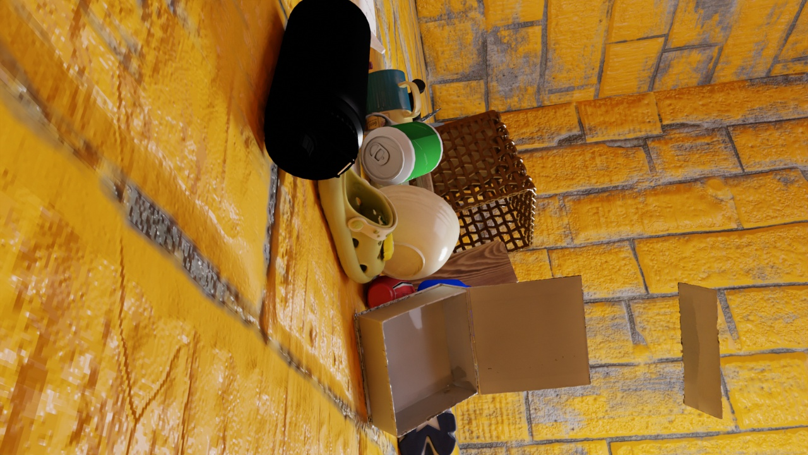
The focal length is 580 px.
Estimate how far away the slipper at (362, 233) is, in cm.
70.3
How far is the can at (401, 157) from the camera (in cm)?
89.7
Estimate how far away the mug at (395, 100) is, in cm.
101.5
